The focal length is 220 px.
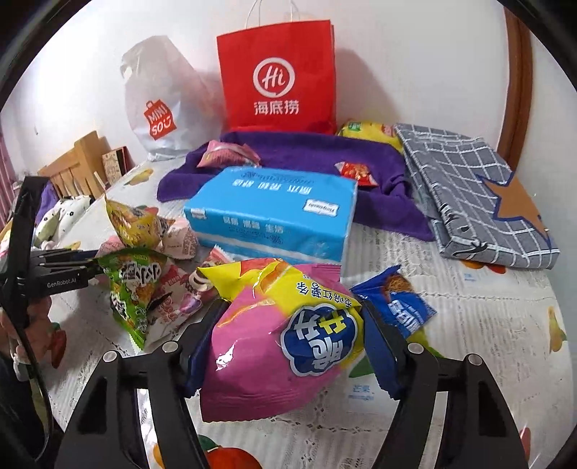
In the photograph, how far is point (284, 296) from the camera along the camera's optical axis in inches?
3.54

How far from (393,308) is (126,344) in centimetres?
23.2

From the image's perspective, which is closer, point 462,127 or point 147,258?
point 147,258

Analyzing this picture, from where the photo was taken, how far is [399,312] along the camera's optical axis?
0.15m

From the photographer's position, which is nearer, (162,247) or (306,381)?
(306,381)

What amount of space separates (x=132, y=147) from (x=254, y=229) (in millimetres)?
843

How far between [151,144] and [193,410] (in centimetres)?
56.7

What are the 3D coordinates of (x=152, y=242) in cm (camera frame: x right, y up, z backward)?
(-12.1, 0.2, -16.4)

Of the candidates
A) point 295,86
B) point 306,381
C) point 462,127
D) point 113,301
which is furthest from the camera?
point 462,127

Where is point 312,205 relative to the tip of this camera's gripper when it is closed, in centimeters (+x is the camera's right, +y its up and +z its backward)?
(1.4, 6.9, -4.9)

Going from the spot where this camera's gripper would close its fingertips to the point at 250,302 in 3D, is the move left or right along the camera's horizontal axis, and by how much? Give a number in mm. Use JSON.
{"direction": "left", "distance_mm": 19}

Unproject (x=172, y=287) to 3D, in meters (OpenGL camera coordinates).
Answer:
(-0.105, -0.037, -0.170)

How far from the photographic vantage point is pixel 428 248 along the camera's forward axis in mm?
217

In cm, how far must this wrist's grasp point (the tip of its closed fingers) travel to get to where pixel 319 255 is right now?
6.3

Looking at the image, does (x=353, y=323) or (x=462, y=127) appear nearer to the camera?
(x=353, y=323)

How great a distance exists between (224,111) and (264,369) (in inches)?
21.29

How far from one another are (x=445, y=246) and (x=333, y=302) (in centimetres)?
18.6

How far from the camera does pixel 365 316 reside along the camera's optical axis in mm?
100

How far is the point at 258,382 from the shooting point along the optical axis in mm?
74

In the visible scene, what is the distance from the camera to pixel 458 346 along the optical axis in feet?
0.44

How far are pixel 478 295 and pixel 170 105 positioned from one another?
0.61 meters

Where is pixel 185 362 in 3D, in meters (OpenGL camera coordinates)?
(-0.039, -0.042, -0.066)

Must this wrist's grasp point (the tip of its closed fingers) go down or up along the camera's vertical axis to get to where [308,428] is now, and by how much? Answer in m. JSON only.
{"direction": "down", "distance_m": 0.081}

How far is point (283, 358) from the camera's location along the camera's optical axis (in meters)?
0.08

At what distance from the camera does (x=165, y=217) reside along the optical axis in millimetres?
283

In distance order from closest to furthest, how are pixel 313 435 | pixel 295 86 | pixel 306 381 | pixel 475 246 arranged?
pixel 306 381 → pixel 313 435 → pixel 475 246 → pixel 295 86

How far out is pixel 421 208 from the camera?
270mm
